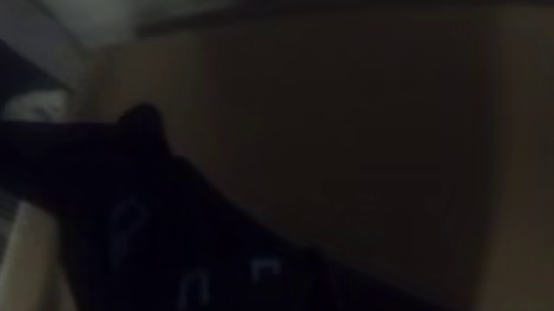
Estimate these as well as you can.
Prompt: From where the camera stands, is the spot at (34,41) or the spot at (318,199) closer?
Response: The spot at (318,199).

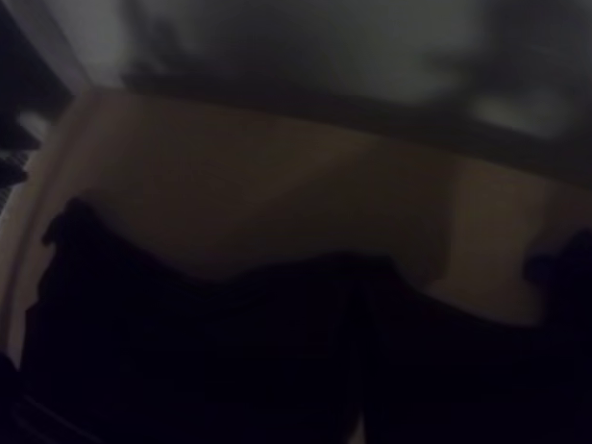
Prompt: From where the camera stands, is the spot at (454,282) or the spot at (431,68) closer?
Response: The spot at (454,282).

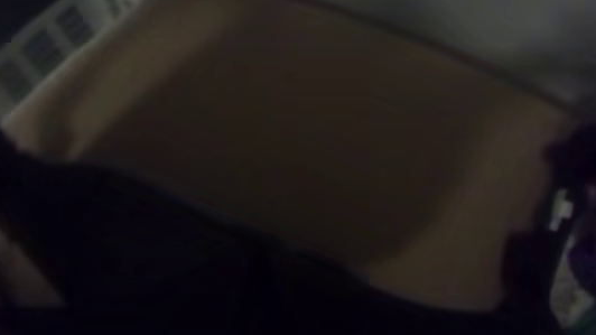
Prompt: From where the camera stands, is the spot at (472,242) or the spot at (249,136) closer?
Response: The spot at (472,242).

